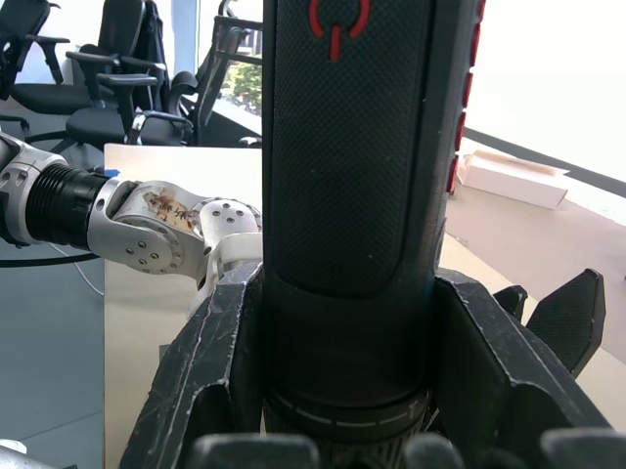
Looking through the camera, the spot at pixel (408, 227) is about 6 cm away.
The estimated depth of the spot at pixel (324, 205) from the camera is 6 cm.
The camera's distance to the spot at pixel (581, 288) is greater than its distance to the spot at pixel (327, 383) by 9 cm.
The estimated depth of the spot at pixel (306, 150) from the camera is 6 cm.
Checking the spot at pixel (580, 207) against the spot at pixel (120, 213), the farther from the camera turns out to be the spot at pixel (580, 207).
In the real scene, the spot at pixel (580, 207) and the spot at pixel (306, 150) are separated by 81 cm, point to point.
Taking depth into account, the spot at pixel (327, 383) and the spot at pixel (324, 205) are 4 cm apart.
